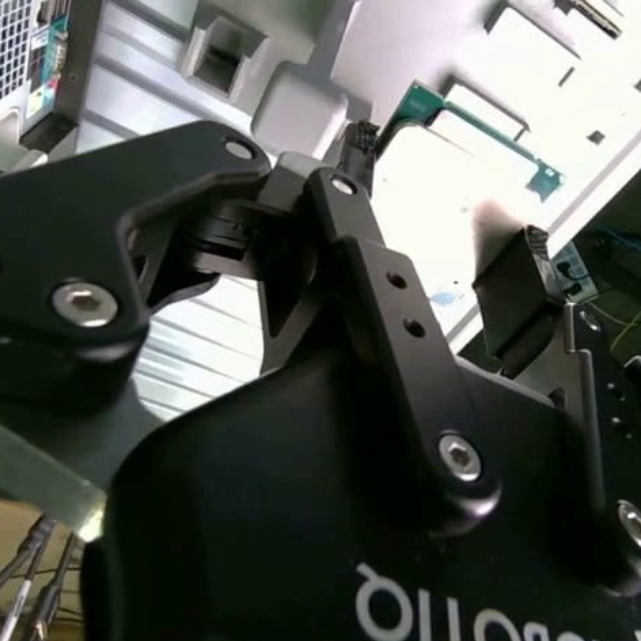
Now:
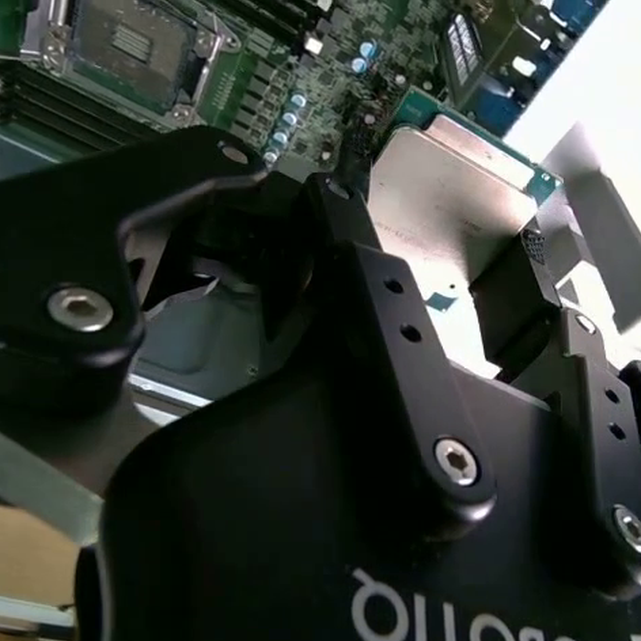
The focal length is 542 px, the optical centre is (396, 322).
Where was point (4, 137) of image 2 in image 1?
out of view
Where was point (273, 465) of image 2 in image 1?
on the gripper
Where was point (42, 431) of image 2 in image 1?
on the gripper
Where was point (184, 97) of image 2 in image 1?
out of view
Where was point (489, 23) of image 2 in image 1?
out of view
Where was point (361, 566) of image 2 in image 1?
on the gripper
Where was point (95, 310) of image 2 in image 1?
on the gripper
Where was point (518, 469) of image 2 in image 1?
on the gripper
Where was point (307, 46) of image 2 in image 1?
out of view
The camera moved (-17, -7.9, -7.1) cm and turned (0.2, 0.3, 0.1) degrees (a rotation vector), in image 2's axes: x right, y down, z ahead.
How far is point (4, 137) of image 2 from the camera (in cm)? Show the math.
Same point in image 1: out of view, so can't triangulate
Depth: about 32.3 cm
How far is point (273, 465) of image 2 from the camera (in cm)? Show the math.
Same point in image 1: it moves with the camera, so can't triangulate
Depth: about 6.5 cm
